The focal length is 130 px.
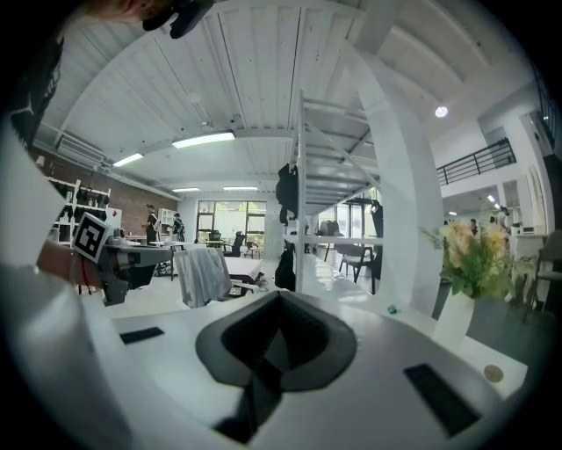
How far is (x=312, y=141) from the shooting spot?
105.2cm

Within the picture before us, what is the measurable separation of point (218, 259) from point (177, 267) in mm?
352

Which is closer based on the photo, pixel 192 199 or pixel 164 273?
pixel 164 273

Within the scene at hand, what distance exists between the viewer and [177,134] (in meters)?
1.89

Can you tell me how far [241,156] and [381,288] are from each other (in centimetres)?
356.8

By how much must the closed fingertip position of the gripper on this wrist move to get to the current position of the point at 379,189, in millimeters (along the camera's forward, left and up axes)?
(548, -570, 270)

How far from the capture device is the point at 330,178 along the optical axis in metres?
0.89

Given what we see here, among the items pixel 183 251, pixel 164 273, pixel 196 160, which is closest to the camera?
pixel 183 251

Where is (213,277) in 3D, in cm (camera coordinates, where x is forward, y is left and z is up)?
(98.2, 57.6, -42.2)

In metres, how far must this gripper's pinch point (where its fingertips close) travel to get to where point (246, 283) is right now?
1.25

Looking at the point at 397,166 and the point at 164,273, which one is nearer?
the point at 397,166

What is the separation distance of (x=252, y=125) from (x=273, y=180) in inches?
82.19

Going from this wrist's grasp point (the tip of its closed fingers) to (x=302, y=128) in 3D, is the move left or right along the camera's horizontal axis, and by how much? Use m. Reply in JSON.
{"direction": "right", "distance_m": 0.114}

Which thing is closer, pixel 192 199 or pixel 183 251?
pixel 183 251

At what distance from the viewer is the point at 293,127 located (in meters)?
2.06

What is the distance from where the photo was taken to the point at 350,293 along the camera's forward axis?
804 millimetres

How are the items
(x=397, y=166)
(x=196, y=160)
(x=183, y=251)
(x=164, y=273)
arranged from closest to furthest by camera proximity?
(x=397, y=166)
(x=183, y=251)
(x=164, y=273)
(x=196, y=160)

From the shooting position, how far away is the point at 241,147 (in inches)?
103.13

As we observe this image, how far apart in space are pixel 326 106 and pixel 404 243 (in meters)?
0.94

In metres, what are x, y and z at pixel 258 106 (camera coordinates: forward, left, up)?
(1.590, 0.376, 1.831)

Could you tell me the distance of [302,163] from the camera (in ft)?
2.03

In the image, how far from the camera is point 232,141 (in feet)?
7.86

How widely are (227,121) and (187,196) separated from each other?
12.702ft

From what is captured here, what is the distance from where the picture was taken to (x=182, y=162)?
9.604ft

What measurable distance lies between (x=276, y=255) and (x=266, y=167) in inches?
112.71

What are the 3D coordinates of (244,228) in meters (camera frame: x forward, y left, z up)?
(4.349, 1.306, -0.084)

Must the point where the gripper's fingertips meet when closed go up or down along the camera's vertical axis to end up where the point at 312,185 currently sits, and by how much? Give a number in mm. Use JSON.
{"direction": "up", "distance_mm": 392}
